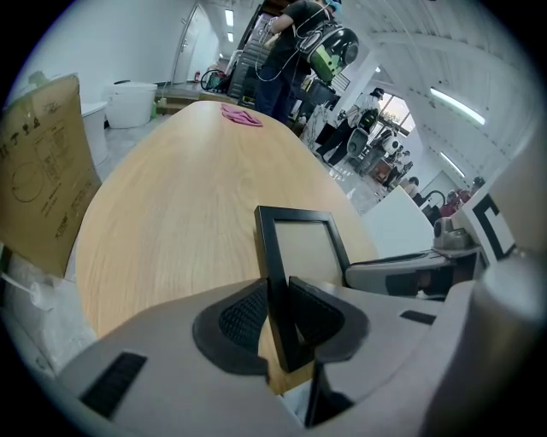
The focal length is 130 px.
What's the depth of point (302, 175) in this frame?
11.7 inches.

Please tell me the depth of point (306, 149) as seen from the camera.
18.3 inches.

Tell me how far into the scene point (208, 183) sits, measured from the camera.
6.4 inches.

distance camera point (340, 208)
10.7 inches.

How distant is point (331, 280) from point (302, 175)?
9.4 inches.

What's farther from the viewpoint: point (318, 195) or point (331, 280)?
Point (318, 195).

